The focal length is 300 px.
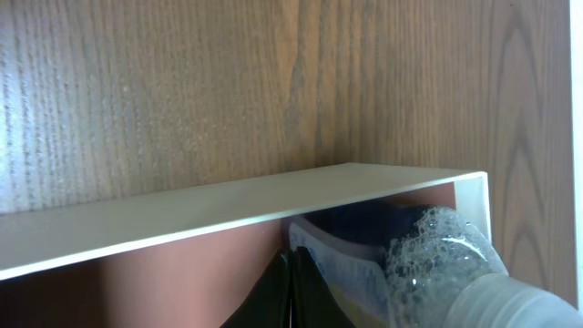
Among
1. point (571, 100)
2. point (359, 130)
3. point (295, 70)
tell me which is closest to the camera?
point (295, 70)

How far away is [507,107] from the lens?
10.80 inches

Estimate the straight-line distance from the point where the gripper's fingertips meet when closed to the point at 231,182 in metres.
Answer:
0.08

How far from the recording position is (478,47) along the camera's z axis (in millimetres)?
254

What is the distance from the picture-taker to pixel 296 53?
182 mm

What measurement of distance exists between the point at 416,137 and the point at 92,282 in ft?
0.73

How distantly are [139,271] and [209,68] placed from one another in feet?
0.36

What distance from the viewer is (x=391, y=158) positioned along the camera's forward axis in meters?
0.22

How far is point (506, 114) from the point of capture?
0.27 meters

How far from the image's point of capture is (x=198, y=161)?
16.0cm

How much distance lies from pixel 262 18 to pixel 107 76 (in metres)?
0.09

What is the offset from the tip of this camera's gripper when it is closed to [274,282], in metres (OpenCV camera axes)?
(-0.003, -0.006, -0.024)

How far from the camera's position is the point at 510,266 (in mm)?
285

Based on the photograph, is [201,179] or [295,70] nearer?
[201,179]

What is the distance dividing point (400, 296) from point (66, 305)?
0.477ft

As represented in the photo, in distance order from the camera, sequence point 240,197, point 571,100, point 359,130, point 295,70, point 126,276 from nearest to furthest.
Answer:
point 240,197
point 126,276
point 295,70
point 359,130
point 571,100

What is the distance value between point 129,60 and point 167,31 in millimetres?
24

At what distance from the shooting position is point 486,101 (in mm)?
261

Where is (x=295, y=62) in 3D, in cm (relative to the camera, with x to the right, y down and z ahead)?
(0.4, -6.2, 18.2)

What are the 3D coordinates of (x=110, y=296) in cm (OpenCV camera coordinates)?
(-8.6, 6.5, 14.2)

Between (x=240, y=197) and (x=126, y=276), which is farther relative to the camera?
(x=126, y=276)

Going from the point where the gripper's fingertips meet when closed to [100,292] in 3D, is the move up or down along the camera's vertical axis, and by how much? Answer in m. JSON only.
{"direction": "down", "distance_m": 0.027}

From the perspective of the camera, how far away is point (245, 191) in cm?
13.1

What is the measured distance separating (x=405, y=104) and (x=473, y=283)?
0.528ft

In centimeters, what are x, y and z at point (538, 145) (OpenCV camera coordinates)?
(25.4, -1.7, 29.7)

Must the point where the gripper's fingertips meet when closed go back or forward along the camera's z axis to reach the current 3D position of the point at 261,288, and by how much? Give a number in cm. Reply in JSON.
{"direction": "back", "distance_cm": 2.7}

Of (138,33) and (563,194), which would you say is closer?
(138,33)
